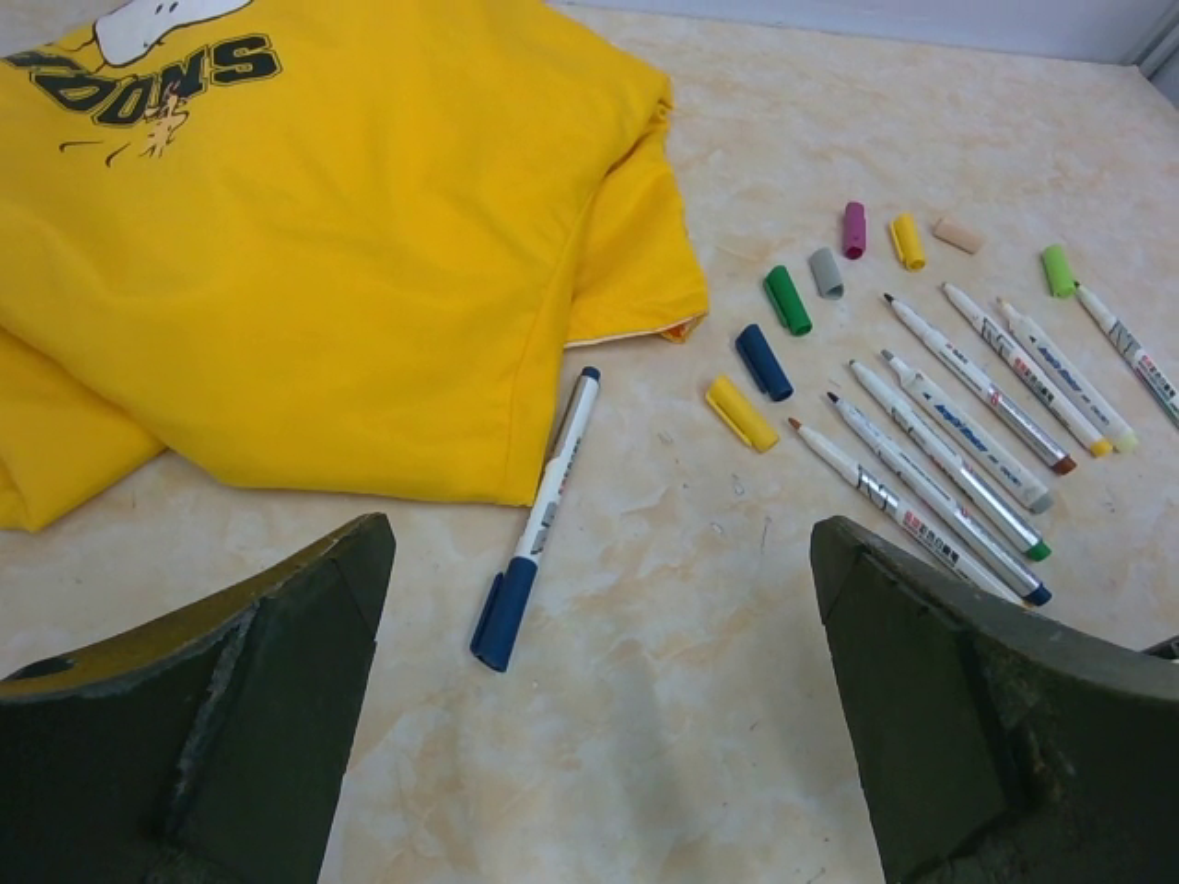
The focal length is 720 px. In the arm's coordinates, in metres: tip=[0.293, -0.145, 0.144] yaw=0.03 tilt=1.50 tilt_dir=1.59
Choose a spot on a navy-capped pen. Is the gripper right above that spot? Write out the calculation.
Navy-capped pen: pixel (549, 500)
Spot straight below the gripper: (522, 707)
Error right in the picture ≈ 0.003 m
Error up in the picture ≈ 0.077 m
Picture right, in the arm's axes = (cos(yaw), sin(yaw)) = (cos(0.03), sin(0.03)) = (1.000, 0.030)
Picture up, in the arm's axes = (-sin(yaw), cos(yaw)) = (-0.030, 1.000)
Move = error right × picture right + error up × picture up = 0.003 × (1.000, 0.030) + 0.077 × (-0.030, 1.000) = (0.001, 0.077) m
New position = tip + move = (0.293, -0.145) + (0.001, 0.077) = (0.294, -0.068) m
Distance to move = √(0.001² + 0.077²) = 0.077 m
Lined up (within 0.02 m)? 0.077 ≥ 0.02, so no
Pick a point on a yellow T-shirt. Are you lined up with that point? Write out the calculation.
Yellow T-shirt: pixel (334, 277)
Spot straight below the gripper: (522, 707)
Error right in the picture ≈ -0.089 m
Error up in the picture ≈ 0.136 m
Picture right, in the arm's axes = (cos(yaw), sin(yaw)) = (cos(0.03), sin(0.03)) = (1.000, 0.030)
Picture up, in the arm's axes = (-sin(yaw), cos(yaw)) = (-0.030, 1.000)
Move = error right × picture right + error up × picture up = -0.089 × (1.000, 0.030) + 0.136 × (-0.030, 1.000) = (-0.093, 0.133) m
New position = tip + move = (0.293, -0.145) + (-0.093, 0.133) = (0.200, -0.012) m
Distance to move = √((-0.093)² + 0.133²) = 0.162 m
Lined up (within 0.02 m)? 0.162 ≥ 0.02, so no
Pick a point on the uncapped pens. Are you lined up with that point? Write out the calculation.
Uncapped pens: pixel (958, 415)
Spot straight below the gripper: (522, 707)
Error right in the picture ≈ 0.211 m
Error up in the picture ≈ 0.156 m
Picture right, in the arm's axes = (cos(yaw), sin(yaw)) = (cos(0.03), sin(0.03)) = (1.000, 0.030)
Picture up, in the arm's axes = (-sin(yaw), cos(yaw)) = (-0.030, 1.000)
Move = error right × picture right + error up × picture up = 0.211 × (1.000, 0.030) + 0.156 × (-0.030, 1.000) = (0.206, 0.162) m
New position = tip + move = (0.293, -0.145) + (0.206, 0.162) = (0.499, 0.017) m
Distance to move = √(0.206² + 0.162²) = 0.262 m
Lined up (within 0.02 m)? 0.262 ≥ 0.02, so no
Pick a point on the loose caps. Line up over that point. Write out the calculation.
Loose caps: pixel (787, 301)
Spot straight below the gripper: (522, 707)
Error right in the picture ≈ 0.124 m
Error up in the picture ≈ 0.215 m
Picture right, in the arm's axes = (cos(yaw), sin(yaw)) = (cos(0.03), sin(0.03)) = (1.000, 0.030)
Picture up, in the arm's axes = (-sin(yaw), cos(yaw)) = (-0.030, 1.000)
Move = error right × picture right + error up × picture up = 0.124 × (1.000, 0.030) + 0.215 × (-0.030, 1.000) = (0.118, 0.219) m
New position = tip + move = (0.293, -0.145) + (0.118, 0.219) = (0.411, 0.074) m
Distance to move = √(0.118² + 0.219²) = 0.249 m
Lined up before the move (within 0.02 m)? 0.249 ≥ 0.02, so no
